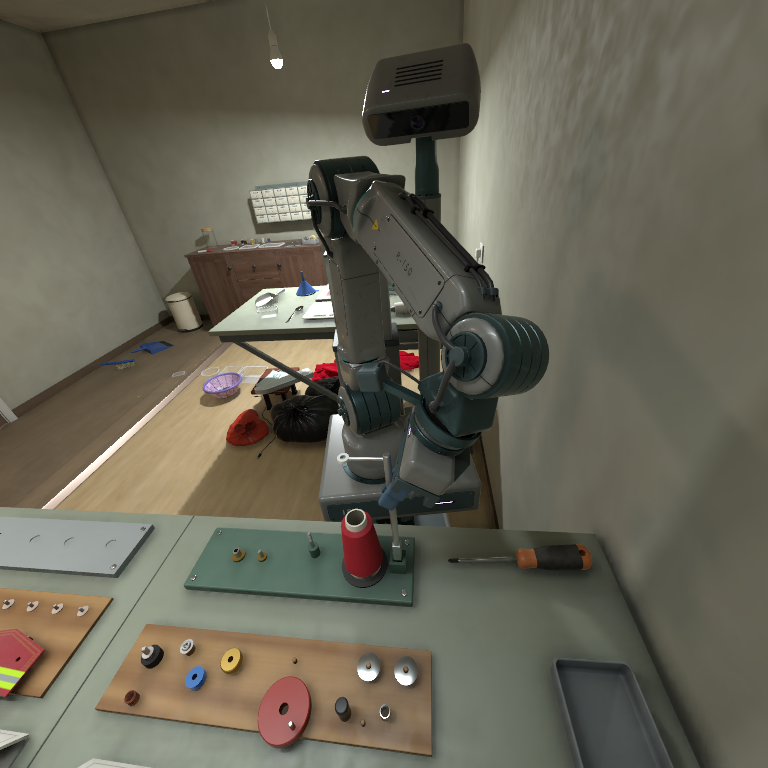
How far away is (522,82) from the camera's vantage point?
938 mm

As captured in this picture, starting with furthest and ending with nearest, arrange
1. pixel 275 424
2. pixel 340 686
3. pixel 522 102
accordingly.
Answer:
pixel 275 424
pixel 522 102
pixel 340 686

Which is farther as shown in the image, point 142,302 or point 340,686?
point 142,302

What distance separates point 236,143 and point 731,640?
3.872m

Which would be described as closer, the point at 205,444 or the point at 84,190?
the point at 205,444

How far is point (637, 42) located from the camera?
1.393ft

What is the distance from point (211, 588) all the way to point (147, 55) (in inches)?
157.18

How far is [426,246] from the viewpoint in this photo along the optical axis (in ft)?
1.031

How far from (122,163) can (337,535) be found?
13.697ft

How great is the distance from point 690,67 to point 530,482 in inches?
32.45

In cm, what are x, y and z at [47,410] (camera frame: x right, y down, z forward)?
(-254.1, 20.0, 254.3)

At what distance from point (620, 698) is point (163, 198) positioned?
431.9 cm

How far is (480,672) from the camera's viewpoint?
1.332 feet

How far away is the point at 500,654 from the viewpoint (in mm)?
419

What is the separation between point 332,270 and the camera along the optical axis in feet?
1.814

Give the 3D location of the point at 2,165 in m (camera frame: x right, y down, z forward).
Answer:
(-2.749, -1.574, 2.426)

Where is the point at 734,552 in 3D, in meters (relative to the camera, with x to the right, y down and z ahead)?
(0.310, 0.149, 0.298)

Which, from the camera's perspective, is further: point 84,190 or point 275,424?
point 84,190

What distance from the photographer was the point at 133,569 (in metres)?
0.556

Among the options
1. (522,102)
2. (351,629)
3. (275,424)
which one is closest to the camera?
(351,629)

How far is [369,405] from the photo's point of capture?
0.653 meters

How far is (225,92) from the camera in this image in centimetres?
275.8

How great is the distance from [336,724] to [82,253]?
3.995 metres
